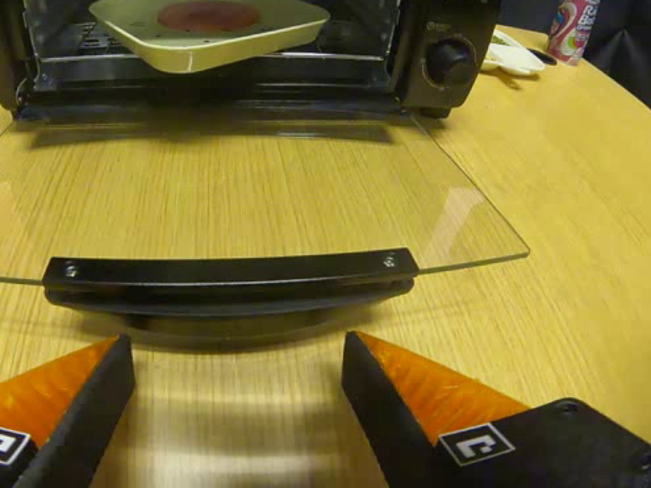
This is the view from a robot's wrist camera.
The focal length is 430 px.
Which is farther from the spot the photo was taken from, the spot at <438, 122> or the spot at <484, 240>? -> the spot at <438, 122>
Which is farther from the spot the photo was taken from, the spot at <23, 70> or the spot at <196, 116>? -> the spot at <196, 116>
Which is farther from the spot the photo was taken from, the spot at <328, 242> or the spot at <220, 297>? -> the spot at <328, 242>
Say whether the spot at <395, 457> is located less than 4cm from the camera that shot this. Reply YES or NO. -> NO
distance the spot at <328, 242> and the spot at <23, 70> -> approximately 22.3cm
